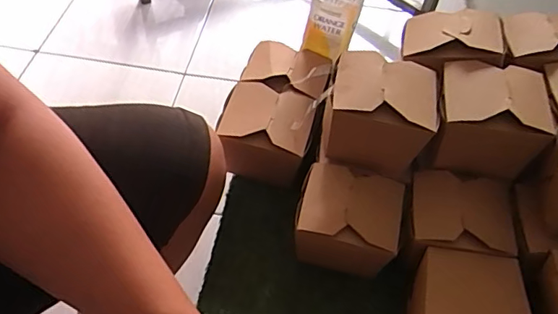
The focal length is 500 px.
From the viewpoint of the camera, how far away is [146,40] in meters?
1.585

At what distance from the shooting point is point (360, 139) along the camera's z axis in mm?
484

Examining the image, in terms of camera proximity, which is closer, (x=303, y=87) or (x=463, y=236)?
(x=463, y=236)

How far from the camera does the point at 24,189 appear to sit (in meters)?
0.327

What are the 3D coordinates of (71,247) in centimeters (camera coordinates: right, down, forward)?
(-14.2, 6.1, 34.1)

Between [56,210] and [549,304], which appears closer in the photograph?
[56,210]

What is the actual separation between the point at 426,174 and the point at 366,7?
114.2 centimetres

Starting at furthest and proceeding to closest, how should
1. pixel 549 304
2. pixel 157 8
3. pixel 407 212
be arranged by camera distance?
pixel 157 8, pixel 407 212, pixel 549 304

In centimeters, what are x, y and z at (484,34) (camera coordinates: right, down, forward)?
(20.4, -12.2, 49.6)

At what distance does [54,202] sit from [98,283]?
0.209 feet

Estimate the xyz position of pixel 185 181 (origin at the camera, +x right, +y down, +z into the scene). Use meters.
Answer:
(-0.088, 0.023, 0.468)

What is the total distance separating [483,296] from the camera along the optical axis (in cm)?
45.0

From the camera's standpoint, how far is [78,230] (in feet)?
1.109

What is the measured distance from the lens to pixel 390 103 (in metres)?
0.454

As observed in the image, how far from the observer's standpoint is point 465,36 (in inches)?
19.75

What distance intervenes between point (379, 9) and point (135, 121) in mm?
1237

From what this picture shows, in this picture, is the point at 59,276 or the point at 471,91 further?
the point at 471,91

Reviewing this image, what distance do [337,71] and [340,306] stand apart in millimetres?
237

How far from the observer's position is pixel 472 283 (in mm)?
460

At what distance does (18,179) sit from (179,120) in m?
0.170

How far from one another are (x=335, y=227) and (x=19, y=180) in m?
0.272

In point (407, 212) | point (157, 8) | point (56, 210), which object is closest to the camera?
point (56, 210)

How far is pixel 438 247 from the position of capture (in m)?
0.482
